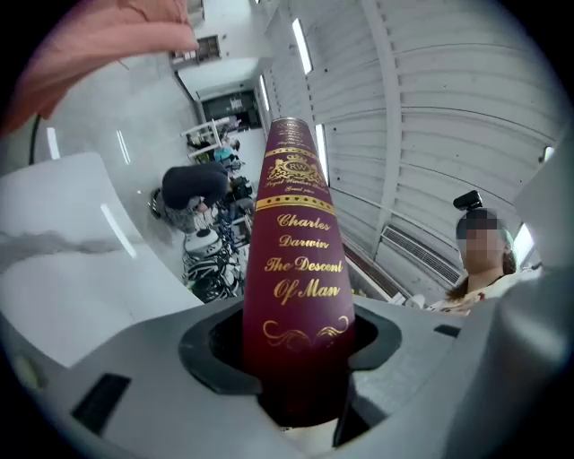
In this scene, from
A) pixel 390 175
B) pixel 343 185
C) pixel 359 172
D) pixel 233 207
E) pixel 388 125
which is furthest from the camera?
pixel 233 207

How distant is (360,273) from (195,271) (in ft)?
6.27

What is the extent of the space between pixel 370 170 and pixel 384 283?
1.92 metres

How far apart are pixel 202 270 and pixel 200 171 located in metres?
0.96

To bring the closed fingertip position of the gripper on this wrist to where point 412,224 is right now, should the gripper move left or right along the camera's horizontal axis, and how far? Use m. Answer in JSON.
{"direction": "right", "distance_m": 1.834}

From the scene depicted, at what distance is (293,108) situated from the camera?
9.936ft

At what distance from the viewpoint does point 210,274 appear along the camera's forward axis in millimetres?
1202

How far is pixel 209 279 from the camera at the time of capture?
1.08 meters

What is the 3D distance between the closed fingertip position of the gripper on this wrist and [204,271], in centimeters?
145.1

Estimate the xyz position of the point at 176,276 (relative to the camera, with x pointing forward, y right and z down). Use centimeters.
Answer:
(103.1, -106.8, 46.0)

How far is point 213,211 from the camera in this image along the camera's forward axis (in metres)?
3.04

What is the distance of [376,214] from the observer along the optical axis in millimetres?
2209

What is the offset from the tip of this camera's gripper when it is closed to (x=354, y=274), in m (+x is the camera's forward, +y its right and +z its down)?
(1.608, 0.913, 0.594)

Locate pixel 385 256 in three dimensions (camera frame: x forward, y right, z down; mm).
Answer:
(1921, 1587, 468)

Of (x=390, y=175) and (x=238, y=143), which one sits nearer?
(x=390, y=175)

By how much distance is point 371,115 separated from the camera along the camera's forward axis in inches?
57.72

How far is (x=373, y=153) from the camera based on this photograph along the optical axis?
1.78 metres

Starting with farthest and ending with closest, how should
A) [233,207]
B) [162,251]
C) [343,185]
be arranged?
[233,207], [343,185], [162,251]

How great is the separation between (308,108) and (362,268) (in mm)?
3693

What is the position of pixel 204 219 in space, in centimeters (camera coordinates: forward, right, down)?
(238.7, -162.4, -18.0)

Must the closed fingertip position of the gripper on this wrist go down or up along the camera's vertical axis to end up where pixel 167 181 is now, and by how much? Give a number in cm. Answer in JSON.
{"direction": "up", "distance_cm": 47.9}

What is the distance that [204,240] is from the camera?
1414mm

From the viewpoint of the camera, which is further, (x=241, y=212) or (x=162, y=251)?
(x=241, y=212)

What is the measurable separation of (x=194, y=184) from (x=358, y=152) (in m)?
2.48

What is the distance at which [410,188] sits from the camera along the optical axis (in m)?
1.46

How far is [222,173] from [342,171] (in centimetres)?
236.7

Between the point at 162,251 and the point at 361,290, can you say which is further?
the point at 361,290
